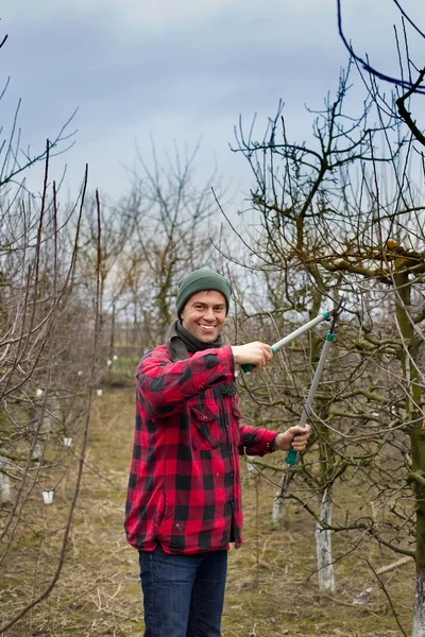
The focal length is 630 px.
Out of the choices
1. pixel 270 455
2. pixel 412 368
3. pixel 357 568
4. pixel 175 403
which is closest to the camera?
pixel 175 403

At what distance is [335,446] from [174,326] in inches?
90.3

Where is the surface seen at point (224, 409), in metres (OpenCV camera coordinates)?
(0.05, 0.35, 2.41)

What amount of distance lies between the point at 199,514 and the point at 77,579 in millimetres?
3502

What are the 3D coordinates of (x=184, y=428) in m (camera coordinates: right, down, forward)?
(-0.10, 0.39, 2.26)

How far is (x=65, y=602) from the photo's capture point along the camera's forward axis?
4.71 meters

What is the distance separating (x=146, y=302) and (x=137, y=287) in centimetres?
231

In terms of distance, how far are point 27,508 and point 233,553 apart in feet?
8.96

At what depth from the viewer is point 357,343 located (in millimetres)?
3510

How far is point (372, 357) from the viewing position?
3.17 meters

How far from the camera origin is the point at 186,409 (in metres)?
2.27

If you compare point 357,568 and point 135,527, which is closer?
point 135,527

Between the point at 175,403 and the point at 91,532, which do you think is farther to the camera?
the point at 91,532

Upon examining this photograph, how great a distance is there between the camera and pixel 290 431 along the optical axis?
2578mm

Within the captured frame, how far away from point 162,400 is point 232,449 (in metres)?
0.42

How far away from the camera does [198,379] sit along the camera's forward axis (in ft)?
6.84

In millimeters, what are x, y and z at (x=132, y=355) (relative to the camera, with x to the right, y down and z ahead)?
(-2371, 1083, 18656)

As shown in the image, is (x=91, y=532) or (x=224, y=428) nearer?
(x=224, y=428)

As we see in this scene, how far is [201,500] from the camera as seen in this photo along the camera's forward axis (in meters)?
2.24

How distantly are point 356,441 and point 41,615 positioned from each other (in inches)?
102

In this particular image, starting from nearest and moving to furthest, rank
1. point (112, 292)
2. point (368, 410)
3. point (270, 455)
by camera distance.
1. point (368, 410)
2. point (270, 455)
3. point (112, 292)

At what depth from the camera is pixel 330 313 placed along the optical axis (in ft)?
8.34

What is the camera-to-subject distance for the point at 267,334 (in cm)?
589
